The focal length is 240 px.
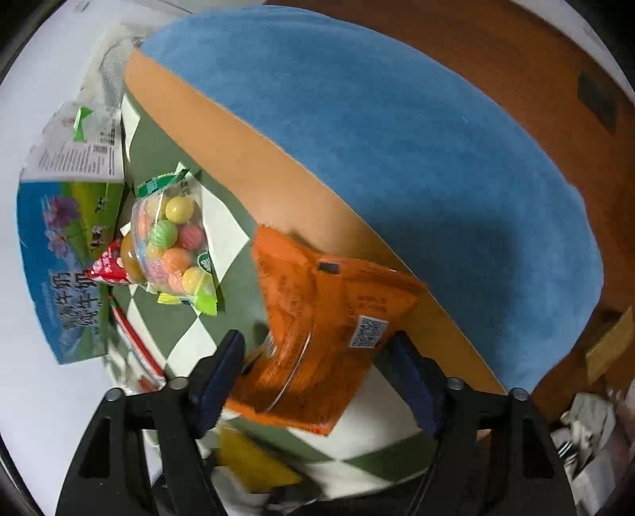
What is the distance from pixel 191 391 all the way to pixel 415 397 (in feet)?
0.265

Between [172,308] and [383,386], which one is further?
[172,308]

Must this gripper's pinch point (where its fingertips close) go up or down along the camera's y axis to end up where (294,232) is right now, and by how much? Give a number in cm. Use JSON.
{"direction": "up", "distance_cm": 5.1}

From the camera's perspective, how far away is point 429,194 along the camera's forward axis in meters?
0.099

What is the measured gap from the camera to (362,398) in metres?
0.118

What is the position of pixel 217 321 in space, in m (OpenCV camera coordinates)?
(-0.059, 0.034, 0.140)

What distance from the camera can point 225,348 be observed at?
9.3cm

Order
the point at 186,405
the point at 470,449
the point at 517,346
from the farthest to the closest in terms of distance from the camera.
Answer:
the point at 517,346, the point at 186,405, the point at 470,449

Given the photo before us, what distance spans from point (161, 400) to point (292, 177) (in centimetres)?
10.3

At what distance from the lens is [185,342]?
6.36 inches

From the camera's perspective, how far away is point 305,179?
101 mm

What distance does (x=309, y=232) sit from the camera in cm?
10.6

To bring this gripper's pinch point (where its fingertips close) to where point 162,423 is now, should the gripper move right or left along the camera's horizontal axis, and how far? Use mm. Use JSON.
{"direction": "left", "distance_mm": 47}

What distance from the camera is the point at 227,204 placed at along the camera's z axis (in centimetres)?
12.1

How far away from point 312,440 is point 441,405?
0.119 metres

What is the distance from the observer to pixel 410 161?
0.099 metres

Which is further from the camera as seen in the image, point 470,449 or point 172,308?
point 172,308

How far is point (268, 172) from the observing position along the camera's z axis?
106mm

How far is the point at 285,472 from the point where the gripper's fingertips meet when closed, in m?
0.141

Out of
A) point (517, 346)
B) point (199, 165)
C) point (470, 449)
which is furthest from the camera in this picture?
point (199, 165)

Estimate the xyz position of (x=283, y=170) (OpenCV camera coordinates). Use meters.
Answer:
(-0.013, -0.043, 0.104)

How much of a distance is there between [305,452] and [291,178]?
18.9cm

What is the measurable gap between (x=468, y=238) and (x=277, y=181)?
0.091 m

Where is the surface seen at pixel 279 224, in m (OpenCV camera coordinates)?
(-0.016, -0.019, 0.110)

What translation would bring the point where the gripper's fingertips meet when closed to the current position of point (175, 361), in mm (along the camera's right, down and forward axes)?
(-122, 47, 50)

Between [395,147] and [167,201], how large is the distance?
0.415 ft

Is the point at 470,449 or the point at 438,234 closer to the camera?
the point at 470,449
